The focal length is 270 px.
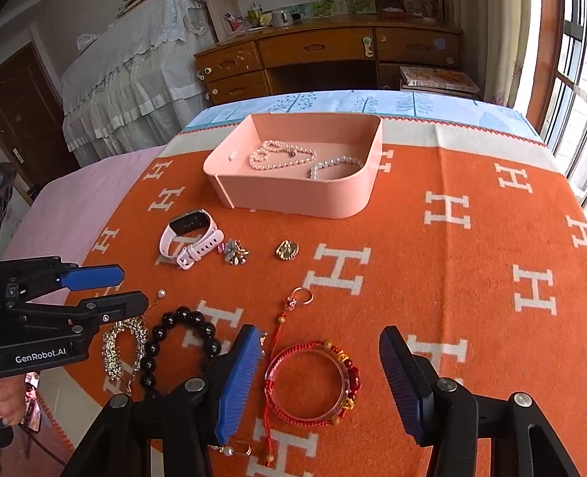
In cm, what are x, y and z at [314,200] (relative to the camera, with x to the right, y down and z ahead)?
(1.8, -3.4, 24.0)

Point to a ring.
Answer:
[298,298]

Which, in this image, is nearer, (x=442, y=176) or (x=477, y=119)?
(x=442, y=176)

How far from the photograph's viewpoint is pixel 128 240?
0.32 m

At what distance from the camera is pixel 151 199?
366 mm

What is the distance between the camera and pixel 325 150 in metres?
0.32

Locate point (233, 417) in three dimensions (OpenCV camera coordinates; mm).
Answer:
(-20, 55, 70)

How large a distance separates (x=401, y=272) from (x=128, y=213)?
1.261 ft

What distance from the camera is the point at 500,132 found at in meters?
0.29

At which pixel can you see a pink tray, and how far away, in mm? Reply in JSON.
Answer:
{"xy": [298, 197], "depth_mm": 245}

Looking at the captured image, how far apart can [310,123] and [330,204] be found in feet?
0.46

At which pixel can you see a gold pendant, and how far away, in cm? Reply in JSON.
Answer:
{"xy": [287, 250], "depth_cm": 23.7}

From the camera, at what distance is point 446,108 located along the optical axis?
14.09 inches

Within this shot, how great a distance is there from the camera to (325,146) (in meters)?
0.33

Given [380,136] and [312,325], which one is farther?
[380,136]

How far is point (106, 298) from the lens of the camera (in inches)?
5.85

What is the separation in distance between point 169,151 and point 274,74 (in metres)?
0.93

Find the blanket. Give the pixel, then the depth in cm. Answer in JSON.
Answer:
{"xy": [484, 250], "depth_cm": 19.2}

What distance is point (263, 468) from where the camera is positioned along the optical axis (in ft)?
0.43

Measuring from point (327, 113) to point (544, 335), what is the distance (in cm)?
31.6

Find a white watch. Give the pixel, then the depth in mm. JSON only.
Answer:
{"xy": [189, 236], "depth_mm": 288}

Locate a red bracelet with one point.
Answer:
(311,382)
